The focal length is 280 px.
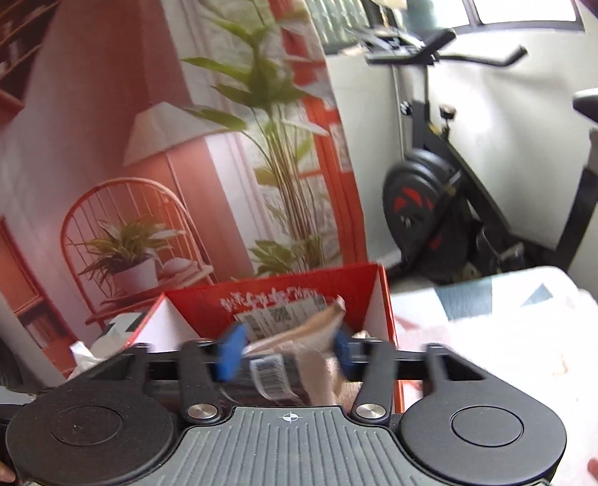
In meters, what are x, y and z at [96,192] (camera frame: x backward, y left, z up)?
(-0.610, 0.530, 0.143)

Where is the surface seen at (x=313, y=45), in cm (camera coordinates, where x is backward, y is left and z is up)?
(-67.2, -4.7, 56.0)

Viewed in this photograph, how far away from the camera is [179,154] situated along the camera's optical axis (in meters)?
0.67

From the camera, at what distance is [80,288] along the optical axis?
0.67 m

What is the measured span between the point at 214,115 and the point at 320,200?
38.7 cm

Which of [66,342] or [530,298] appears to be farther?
[66,342]

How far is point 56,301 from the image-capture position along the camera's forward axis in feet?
2.10

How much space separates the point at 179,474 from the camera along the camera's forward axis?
0.04 metres

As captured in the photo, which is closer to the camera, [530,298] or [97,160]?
[530,298]

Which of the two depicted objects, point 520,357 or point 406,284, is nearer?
point 520,357

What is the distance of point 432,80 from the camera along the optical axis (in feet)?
3.04

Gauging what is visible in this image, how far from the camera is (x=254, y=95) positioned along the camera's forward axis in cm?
67.5

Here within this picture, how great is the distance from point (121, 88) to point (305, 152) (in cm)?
53.6

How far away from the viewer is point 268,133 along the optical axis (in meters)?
0.72

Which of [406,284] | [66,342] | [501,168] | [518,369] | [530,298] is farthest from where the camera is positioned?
[406,284]

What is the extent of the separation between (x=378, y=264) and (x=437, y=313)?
0.523 ft

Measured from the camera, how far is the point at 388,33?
0.74 m

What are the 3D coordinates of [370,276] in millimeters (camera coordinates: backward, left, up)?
(-320, -81, -37)

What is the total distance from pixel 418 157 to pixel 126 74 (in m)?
0.91

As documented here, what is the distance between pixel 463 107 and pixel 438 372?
1151 millimetres

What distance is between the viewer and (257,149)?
731 millimetres

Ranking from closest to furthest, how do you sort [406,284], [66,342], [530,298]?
[530,298]
[66,342]
[406,284]

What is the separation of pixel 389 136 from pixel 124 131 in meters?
1.07
